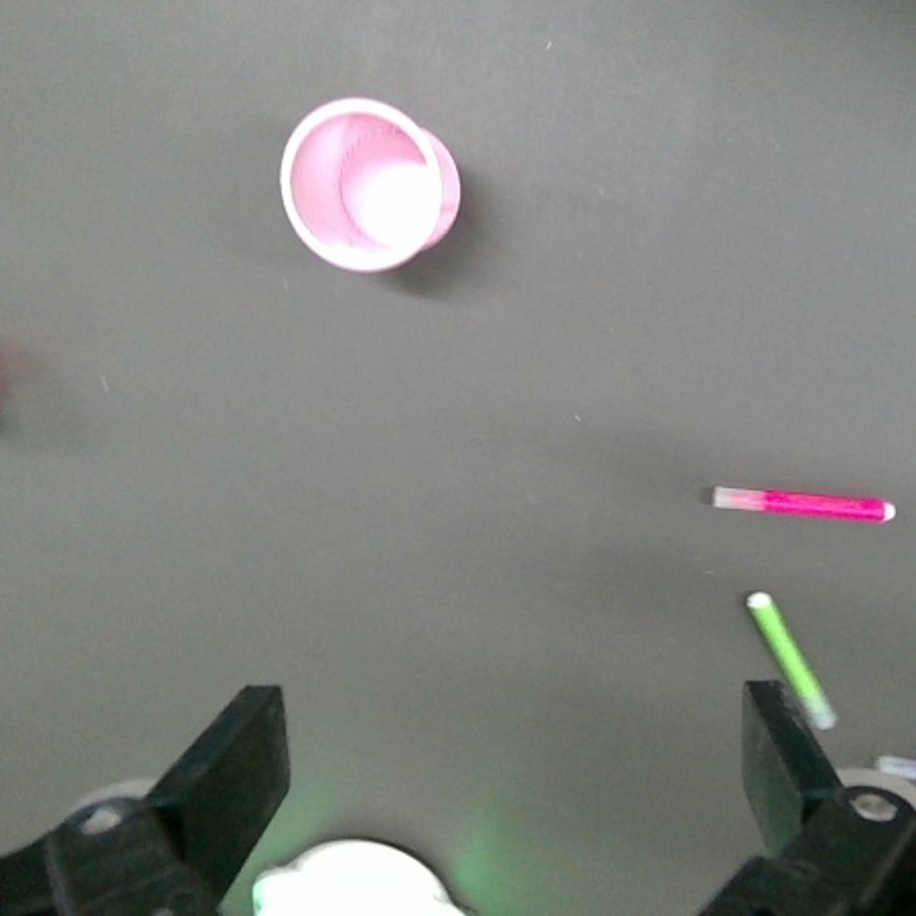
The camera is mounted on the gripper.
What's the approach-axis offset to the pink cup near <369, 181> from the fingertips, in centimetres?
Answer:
37.9 cm
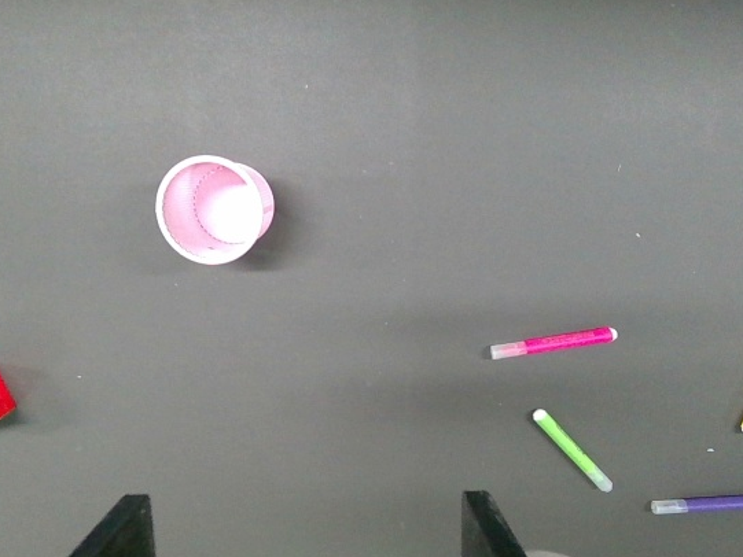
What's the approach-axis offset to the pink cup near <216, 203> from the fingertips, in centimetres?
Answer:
38.6 cm
